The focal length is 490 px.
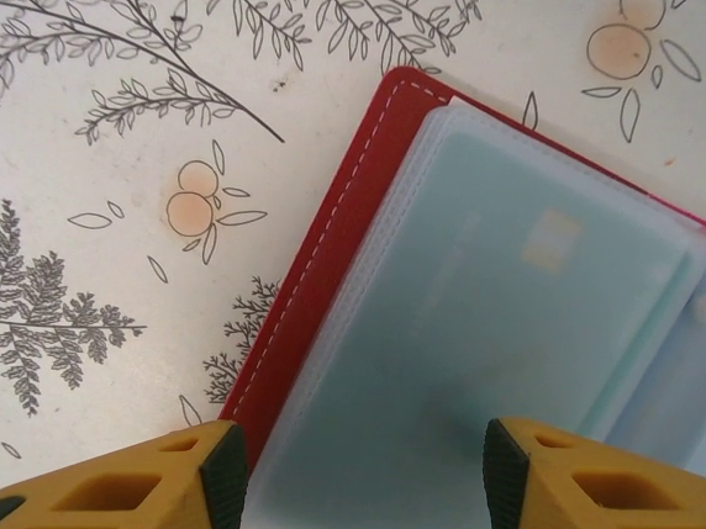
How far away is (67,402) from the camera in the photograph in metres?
0.111

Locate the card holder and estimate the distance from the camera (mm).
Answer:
(316, 255), 104 mm

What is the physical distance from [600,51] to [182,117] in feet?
0.289

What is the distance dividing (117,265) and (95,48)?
0.046m

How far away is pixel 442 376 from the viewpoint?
98mm

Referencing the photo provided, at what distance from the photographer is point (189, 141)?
10.4cm

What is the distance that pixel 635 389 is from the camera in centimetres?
9.8

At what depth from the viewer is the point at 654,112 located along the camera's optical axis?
9.9 cm

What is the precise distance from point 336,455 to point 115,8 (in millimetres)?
105

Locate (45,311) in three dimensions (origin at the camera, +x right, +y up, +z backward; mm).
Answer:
(-69, -10, -109)

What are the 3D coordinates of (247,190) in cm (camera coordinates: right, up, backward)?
(-2.2, 1.6, -10.4)

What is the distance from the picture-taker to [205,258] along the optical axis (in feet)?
0.348

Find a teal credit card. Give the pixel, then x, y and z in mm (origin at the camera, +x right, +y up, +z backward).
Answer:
(485, 305), at (26, -8, -96)

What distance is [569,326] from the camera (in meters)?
0.096

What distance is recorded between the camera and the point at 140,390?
10.9 cm

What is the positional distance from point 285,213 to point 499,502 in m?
0.069
